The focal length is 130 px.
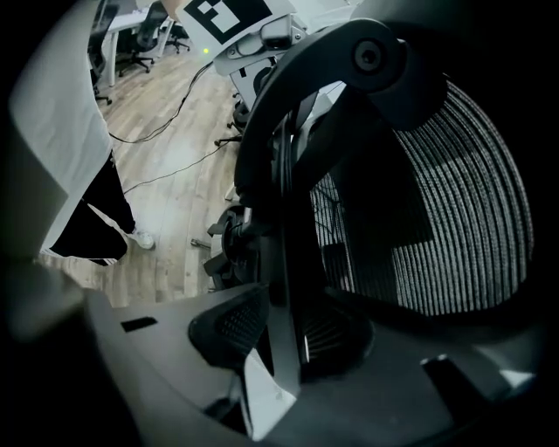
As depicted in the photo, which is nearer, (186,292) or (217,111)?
(186,292)

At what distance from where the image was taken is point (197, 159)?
1.024 m

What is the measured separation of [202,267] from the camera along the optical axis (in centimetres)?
86.4

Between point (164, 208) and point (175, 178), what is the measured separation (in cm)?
26.3

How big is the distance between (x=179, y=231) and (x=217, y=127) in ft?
3.990

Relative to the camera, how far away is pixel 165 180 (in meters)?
0.812

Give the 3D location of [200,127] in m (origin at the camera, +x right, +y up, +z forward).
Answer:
(-0.850, 0.991, 1.098)

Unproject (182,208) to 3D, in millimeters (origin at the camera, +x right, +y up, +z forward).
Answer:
(-748, 99, 864)

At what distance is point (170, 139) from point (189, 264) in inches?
43.87

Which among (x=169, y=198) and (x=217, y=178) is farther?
(x=217, y=178)

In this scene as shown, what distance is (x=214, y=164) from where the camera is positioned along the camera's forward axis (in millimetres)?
1127

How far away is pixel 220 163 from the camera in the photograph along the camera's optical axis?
46.08 inches

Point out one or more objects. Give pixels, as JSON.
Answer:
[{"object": "frame bar", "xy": [282, 183]}]

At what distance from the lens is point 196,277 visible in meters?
0.818

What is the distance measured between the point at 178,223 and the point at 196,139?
86.1 centimetres

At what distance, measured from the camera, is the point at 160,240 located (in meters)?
0.713

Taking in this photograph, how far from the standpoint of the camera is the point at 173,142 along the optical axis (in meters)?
0.892
